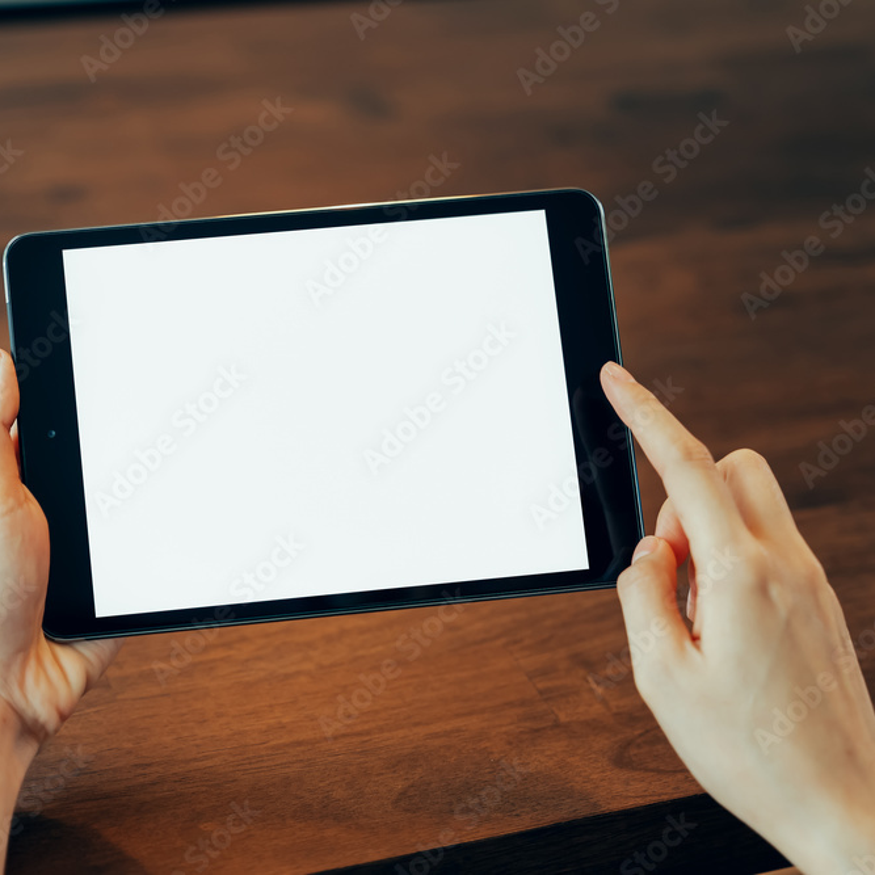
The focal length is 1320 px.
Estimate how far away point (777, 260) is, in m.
0.59
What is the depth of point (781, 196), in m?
0.61
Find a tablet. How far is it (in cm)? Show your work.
Location: (319, 411)
Endpoints: (20, 432), (602, 395)
Apparent size = √((602 − 20)² + (432 − 395)²) = 583 px
True size ≈ 19.5 cm
Distance = focal length × true size / apparent size = 1320 × 19.5 / 583 = 44.2 cm
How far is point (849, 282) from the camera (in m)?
0.58
